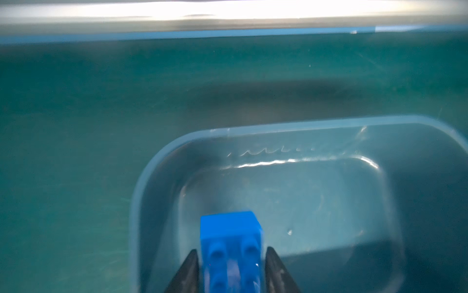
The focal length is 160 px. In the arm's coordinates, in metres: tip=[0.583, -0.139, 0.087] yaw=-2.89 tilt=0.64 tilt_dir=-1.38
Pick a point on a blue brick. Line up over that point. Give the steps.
Blue brick: at (230, 235)
Where the gripper would land: (229, 254)
Error right in the picture ≈ -0.001 m
Error up in the picture ≈ 0.014 m
Picture right, in the arm's axes = (cos(yaw), sin(yaw)) = (cos(-2.89), sin(-2.89)) = (-0.969, -0.249)
Picture up, in the arm's axes = (-sin(yaw), cos(yaw)) = (0.249, -0.969)
Move = error right × picture right + error up × picture up = -0.001 × (-0.969, -0.249) + 0.014 × (0.249, -0.969) = (0.004, -0.013) m
Target = tip + move = (0.583, -0.139) + (0.004, -0.013) = (0.587, -0.152) m
Distance to move = √(0.004² + (-0.013)²) = 0.014 m
Lined up to begin with (within 0.02 m)? 0.014 < 0.02, so yes
